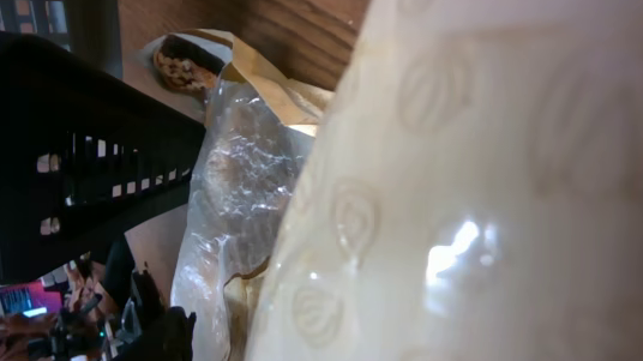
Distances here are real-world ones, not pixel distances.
The vector from pixel column 370, row 22 to pixel column 106, row 14 has a length of 0.349 m.
The camera is separated from pixel column 60, row 199 by 0.119 m.
distance from pixel column 60, row 199 to pixel column 409, row 256 is roughly 0.109 m
Ranking pixel column 370, row 22 and pixel column 452, row 254 by depth, the farther comes out as pixel column 370, row 22.
Of pixel column 106, row 14 and pixel column 409, row 256, the one farther from the camera is pixel column 106, row 14.
Measured from the camera, the closer of pixel column 584, row 210 and pixel column 260, row 107 is pixel column 584, row 210.
The vector from pixel column 584, row 210 to pixel column 452, row 254 has a length of 0.025 m.
